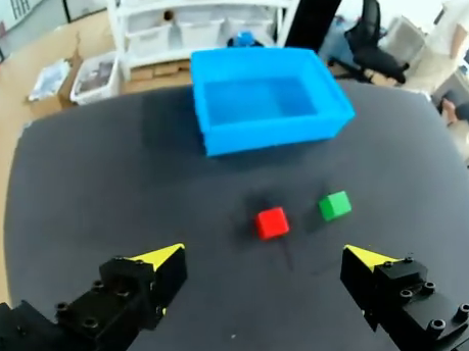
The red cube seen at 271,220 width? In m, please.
Around 0.035 m
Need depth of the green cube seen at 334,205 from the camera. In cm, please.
Around 27.8 cm
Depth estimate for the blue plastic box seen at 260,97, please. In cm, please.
Around 37.1 cm
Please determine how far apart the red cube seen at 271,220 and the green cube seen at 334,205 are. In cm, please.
Around 9.2 cm
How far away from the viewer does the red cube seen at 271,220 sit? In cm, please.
Around 25.1 cm
